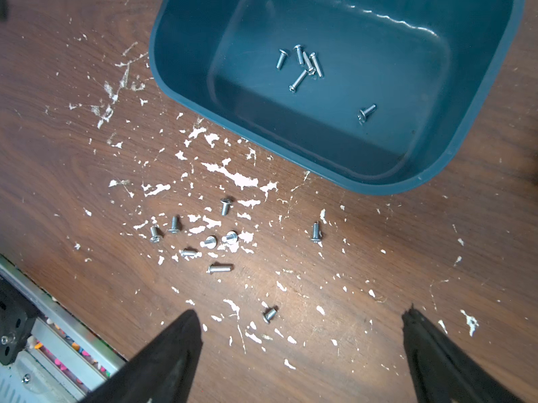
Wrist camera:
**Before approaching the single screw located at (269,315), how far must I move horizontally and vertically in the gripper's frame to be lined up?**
It's 0.028m to the left and 0.098m down in the gripper's frame.

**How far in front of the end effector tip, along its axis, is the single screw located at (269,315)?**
0.078m ahead.

